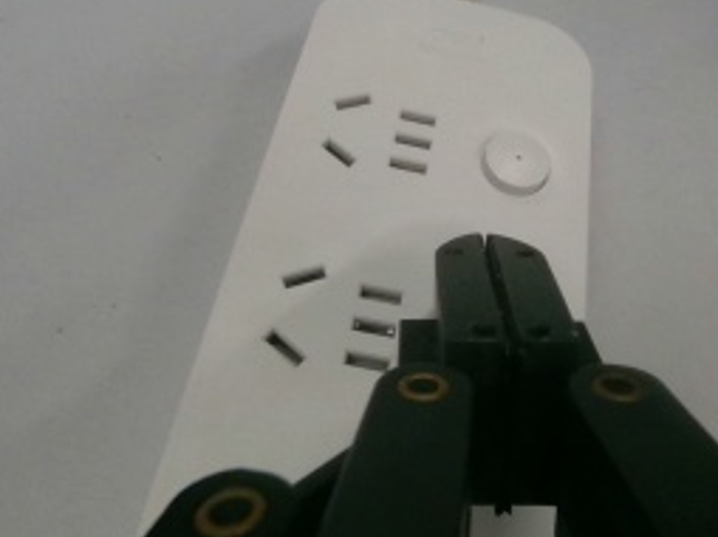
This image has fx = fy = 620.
Q1. How far from the camera would you say the white power strip @ (416, 238) is?
A1. 11.8 centimeters

Q2. What's the actual width across the round button @ (515, 162)?
A2. 1.4 centimeters

Q3. distance camera the round button @ (515, 162)
A3. 12.7 centimeters

